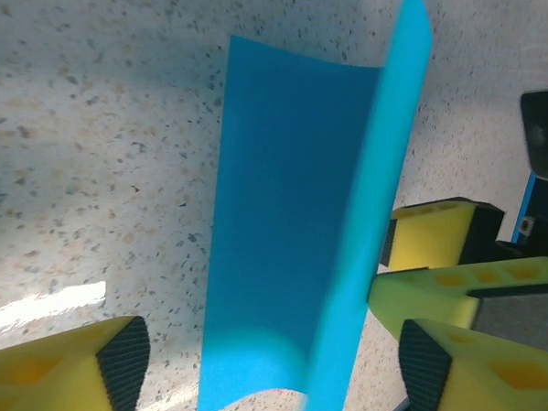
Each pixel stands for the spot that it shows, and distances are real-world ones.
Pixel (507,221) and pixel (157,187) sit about 54 cm from each other.
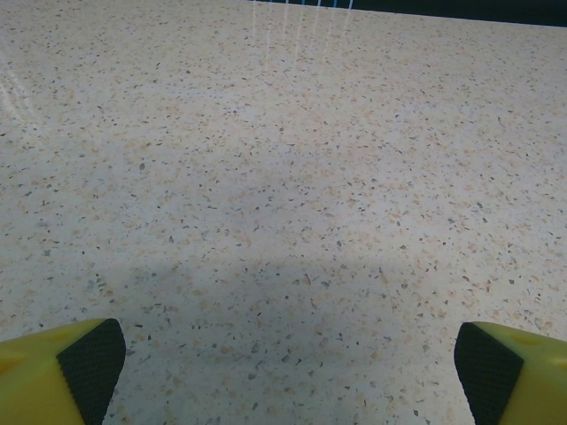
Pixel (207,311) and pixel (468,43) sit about 37 cm from each other.
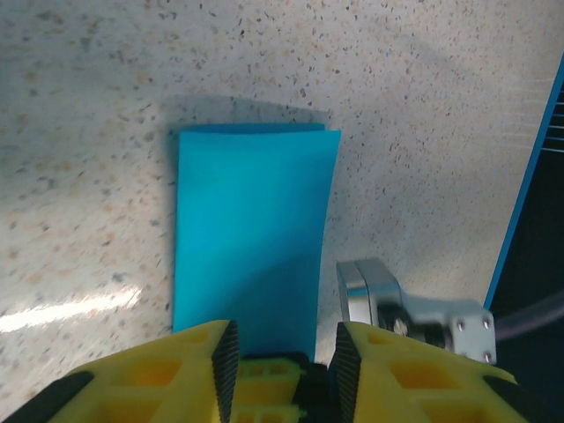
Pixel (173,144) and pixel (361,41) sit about 13 cm from each other.
